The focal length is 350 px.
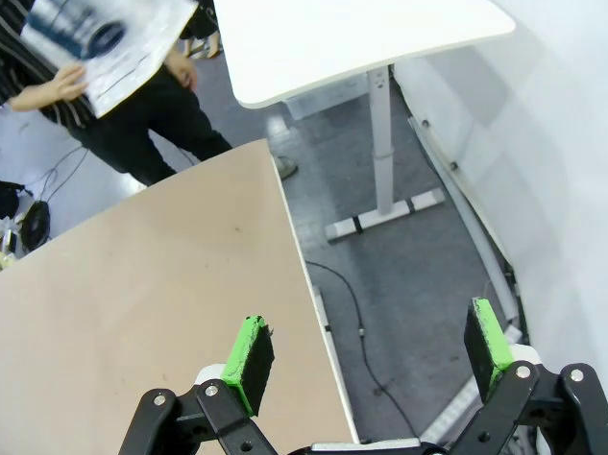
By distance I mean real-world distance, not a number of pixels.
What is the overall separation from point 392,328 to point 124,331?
100.3 centimetres

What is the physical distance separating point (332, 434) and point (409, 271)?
1.02 meters

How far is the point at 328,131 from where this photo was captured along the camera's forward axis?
164.6 centimetres

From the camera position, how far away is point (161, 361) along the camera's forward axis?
418mm

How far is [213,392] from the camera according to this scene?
0.08m

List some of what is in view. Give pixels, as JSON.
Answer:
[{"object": "shopping bag", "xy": [104, 36]}, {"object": "white wall", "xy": [545, 141]}]

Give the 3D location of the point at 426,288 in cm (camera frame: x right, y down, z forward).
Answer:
(47.2, 23.3, 126.4)

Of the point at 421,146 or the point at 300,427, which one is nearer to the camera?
the point at 300,427

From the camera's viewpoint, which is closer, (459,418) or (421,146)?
(459,418)

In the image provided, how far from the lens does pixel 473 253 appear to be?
1.29 meters

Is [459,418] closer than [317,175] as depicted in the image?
Yes

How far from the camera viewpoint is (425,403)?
108.2 centimetres

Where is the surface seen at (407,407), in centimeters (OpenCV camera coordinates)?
(37.1, 64.2, 108.8)

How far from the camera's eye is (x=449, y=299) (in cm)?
123.1

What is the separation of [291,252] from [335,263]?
91.6 centimetres

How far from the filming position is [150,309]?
44.9 cm

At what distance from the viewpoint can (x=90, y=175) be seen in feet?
5.78

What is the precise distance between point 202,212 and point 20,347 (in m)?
0.43
